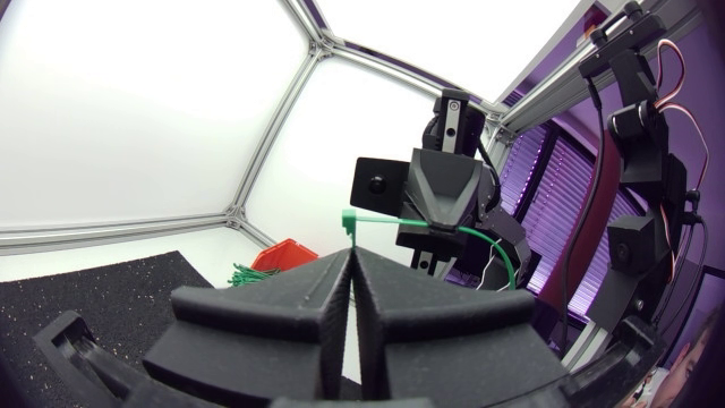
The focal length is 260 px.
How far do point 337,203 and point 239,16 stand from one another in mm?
652

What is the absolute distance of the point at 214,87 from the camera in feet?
1.90

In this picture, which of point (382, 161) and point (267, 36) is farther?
point (267, 36)

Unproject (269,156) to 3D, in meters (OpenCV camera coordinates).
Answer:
(-0.308, -0.104, 0.920)

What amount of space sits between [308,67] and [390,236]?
0.67 meters

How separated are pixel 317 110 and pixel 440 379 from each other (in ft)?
3.02

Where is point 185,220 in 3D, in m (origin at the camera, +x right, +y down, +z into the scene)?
(-0.512, 0.109, 0.667)

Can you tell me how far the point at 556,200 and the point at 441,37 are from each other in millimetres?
2664

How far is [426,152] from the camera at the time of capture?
166 millimetres

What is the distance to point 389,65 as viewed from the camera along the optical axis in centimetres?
81.4

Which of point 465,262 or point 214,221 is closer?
point 214,221

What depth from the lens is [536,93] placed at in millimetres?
449

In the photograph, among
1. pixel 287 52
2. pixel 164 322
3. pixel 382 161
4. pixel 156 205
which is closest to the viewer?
pixel 382 161

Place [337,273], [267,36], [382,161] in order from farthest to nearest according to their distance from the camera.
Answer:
1. [267,36]
2. [382,161]
3. [337,273]

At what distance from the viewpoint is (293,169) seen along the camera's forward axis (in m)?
0.90

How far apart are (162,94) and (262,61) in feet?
1.12

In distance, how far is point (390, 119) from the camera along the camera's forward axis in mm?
838

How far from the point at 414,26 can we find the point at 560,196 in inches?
107.88

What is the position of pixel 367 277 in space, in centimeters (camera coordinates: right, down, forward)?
(0.4, 2.5, 6.6)

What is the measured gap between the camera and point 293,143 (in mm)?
902

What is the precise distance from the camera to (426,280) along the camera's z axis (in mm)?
60

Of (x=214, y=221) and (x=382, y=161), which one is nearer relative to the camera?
(x=382, y=161)

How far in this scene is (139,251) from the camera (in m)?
0.46
